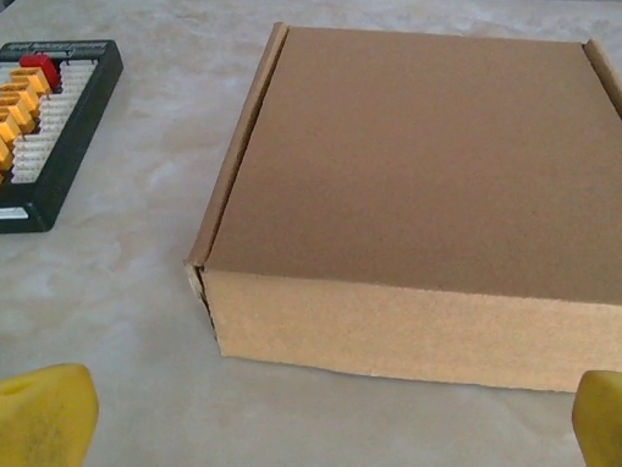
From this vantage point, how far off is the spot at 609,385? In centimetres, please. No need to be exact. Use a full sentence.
The spot at 609,385 lies at roughly 8 centimeters from the camera.
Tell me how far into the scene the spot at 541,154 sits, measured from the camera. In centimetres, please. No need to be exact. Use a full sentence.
The spot at 541,154 sits 17 centimeters from the camera.
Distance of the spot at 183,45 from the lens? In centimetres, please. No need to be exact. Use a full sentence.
The distance from the camera to the spot at 183,45 comes out to 33 centimeters.
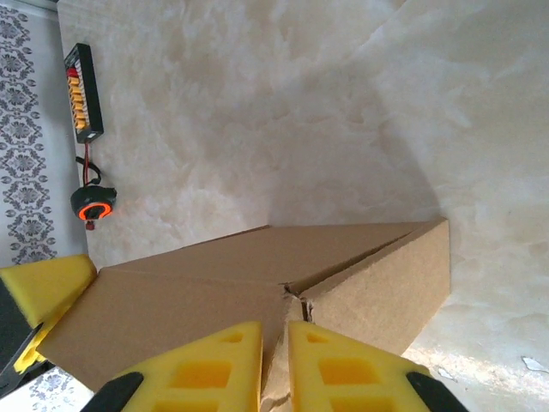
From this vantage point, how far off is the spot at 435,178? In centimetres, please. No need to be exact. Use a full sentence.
The spot at 435,178 lies at roughly 21 centimeters from the camera.
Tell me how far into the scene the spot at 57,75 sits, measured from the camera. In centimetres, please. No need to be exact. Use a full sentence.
The spot at 57,75 sits 66 centimeters from the camera.
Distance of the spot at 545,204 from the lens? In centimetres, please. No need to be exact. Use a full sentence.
The distance from the camera to the spot at 545,204 comes out to 18 centimeters.
